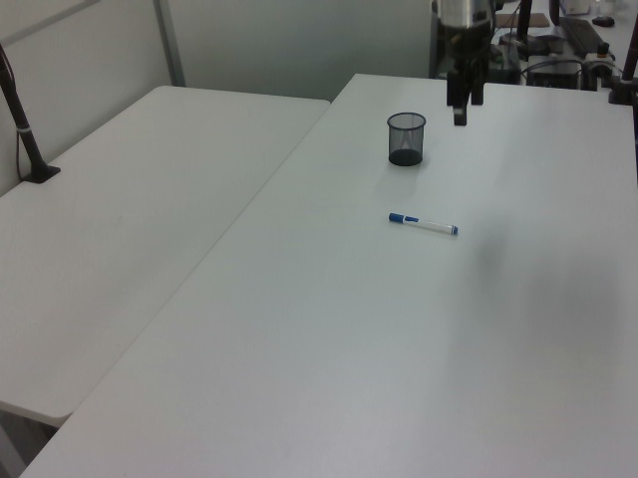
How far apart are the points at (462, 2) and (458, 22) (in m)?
0.03
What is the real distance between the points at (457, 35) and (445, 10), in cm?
4.5
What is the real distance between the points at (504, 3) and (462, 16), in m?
0.11
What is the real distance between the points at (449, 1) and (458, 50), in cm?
8.1
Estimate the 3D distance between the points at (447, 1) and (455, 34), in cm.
5.5
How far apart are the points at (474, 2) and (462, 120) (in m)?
0.20
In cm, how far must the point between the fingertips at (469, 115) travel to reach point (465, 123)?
5.0
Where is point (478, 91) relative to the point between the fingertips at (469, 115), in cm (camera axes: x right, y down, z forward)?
2.0, -4.7, 1.3
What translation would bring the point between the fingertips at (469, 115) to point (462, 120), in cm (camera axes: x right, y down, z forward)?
-2.4, 2.0, -4.8
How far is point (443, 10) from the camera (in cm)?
99.2
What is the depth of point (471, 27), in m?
0.99
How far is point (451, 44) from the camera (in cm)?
101.6
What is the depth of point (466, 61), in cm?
101.6
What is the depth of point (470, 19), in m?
0.97
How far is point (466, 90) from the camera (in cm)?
103.9
